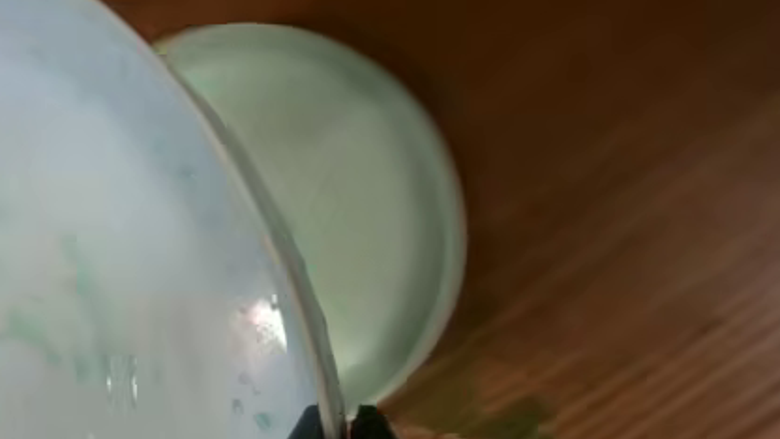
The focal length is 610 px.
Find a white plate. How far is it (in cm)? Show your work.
Location: (332, 128)
Edges: (263, 25), (432, 345)
Apparent span = √((432 − 263)² + (345 − 25)²) = 362 px
Actual span ≈ 16.8 cm
Distance = focal length × actual span ÷ apparent span = 610 × 16.8 ÷ 362 = 28.3 cm
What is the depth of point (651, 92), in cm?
26.5
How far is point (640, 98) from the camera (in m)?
0.266
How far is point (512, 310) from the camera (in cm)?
27.6
